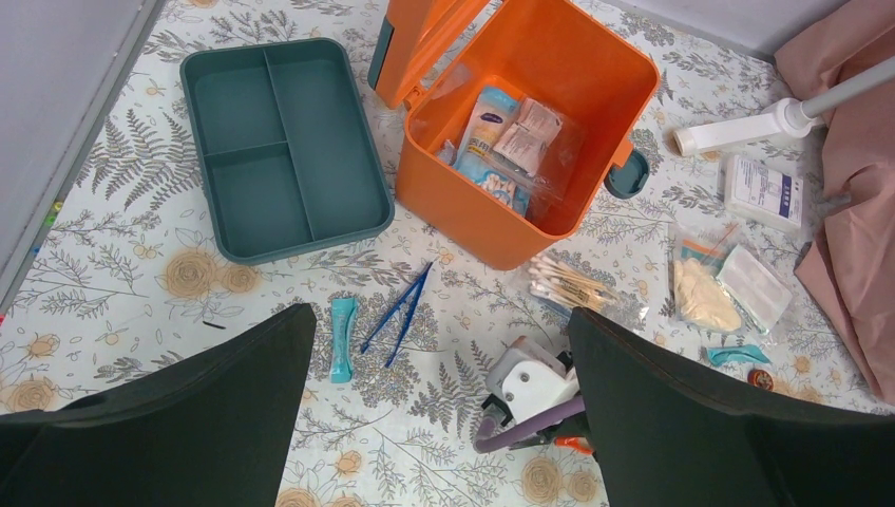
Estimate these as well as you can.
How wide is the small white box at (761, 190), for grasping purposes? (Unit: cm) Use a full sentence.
The span of the small white box at (761, 190) from edge to edge is 6.7 centimetres.

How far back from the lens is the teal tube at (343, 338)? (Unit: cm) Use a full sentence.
The teal tube at (343, 338) lies at roughly 40.4 centimetres from the camera.

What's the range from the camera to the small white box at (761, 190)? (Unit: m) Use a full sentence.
Relative to the camera, the small white box at (761, 190) sits at a depth of 0.535 metres.

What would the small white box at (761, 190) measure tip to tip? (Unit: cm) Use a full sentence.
The longest side of the small white box at (761, 190) is approximately 10.2 centimetres.

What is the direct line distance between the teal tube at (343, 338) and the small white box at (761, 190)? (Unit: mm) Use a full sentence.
Measured in 3D, the distance from the teal tube at (343, 338) to the small white box at (761, 190) is 507 millimetres.

